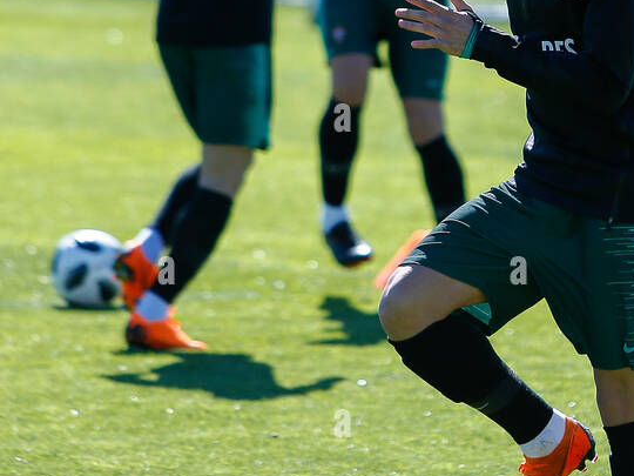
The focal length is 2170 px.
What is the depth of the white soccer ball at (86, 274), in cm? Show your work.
Edge pixels: (87, 228), (87, 309)
True size ≈ 26.9 cm
Size in pixels = 309 - 228 = 81 px
Depth = focal length × true size / size in pixels = 2170 × 26.9 / 81 = 720.7 cm
